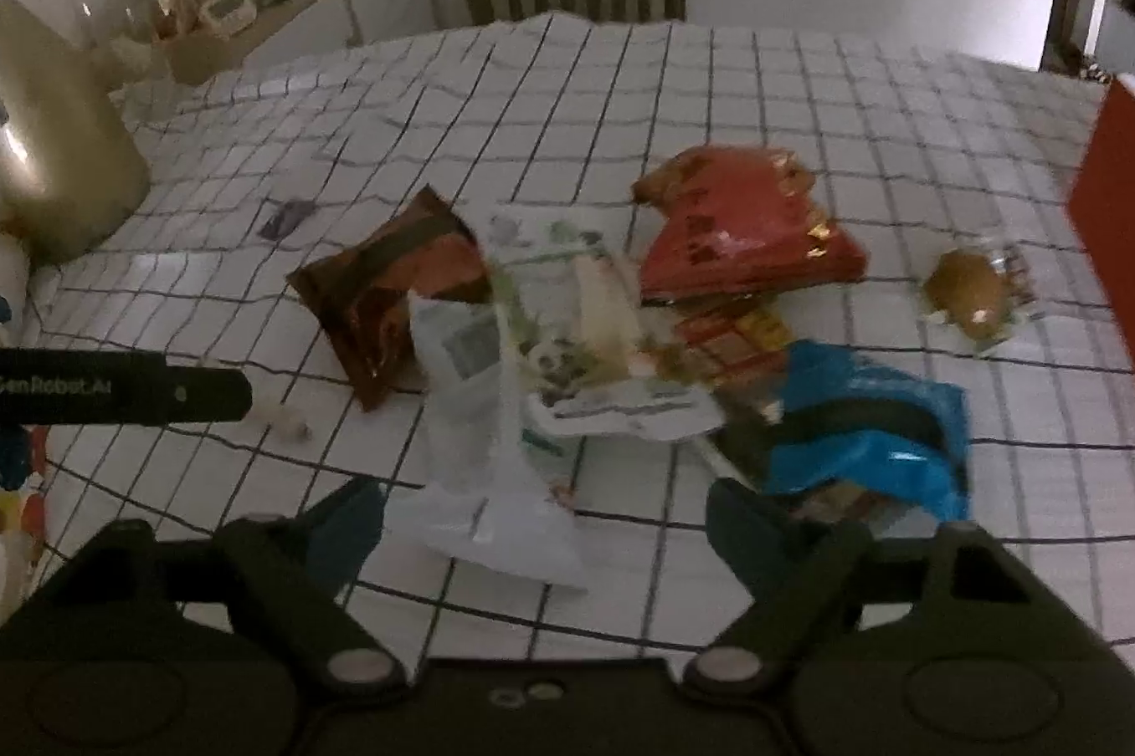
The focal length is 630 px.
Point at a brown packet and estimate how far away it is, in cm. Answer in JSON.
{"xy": [395, 288], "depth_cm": 27.6}
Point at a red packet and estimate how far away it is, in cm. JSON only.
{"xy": [743, 233], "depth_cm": 25.3}
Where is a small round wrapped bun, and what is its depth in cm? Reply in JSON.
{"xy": [970, 288], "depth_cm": 24.4}
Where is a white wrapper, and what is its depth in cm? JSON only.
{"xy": [492, 508], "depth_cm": 20.9}
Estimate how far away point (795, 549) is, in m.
0.090
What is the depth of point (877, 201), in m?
0.327
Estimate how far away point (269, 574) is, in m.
0.073
